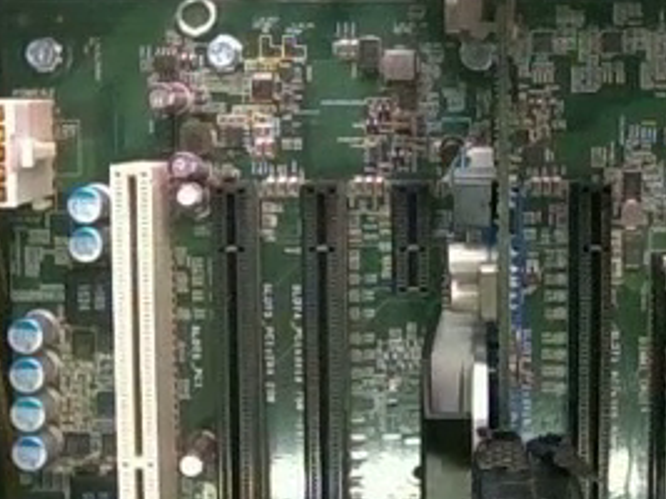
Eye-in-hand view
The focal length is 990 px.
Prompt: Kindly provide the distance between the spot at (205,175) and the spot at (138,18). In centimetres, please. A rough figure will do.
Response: Best guess: 4 cm.

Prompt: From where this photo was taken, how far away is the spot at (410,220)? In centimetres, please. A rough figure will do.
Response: It's roughly 23 cm from the lens.

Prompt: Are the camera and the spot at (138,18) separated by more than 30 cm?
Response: nope

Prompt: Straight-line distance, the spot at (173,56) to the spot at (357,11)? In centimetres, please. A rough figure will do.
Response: Approximately 4 cm.

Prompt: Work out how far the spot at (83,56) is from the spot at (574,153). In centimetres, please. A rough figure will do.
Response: 12 cm

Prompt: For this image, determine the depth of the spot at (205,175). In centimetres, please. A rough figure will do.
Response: That's 23 cm.

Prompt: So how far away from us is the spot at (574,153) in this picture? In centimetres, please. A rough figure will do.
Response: Its depth is about 22 cm.

